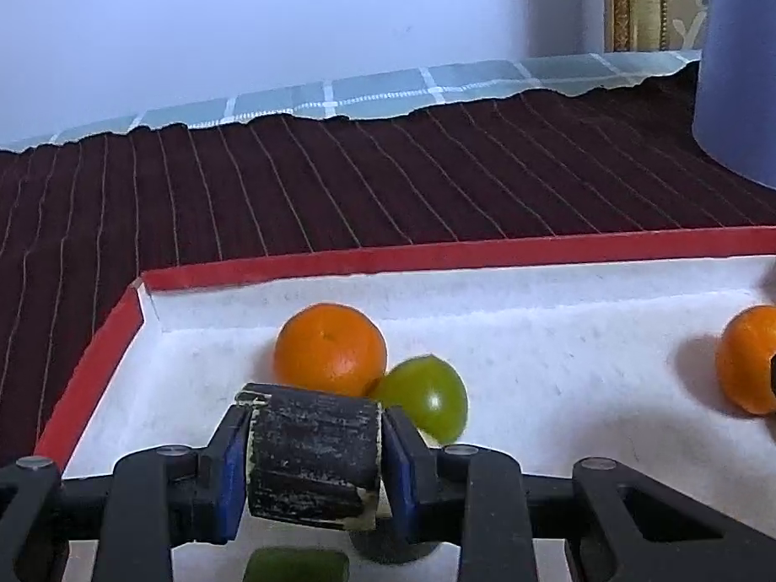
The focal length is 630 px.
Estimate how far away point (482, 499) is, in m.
0.086
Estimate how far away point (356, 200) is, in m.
0.378
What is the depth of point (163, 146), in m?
0.494
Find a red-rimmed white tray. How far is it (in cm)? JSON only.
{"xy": [87, 375], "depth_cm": 23.6}
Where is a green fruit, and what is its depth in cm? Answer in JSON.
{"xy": [424, 396], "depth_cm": 20.6}
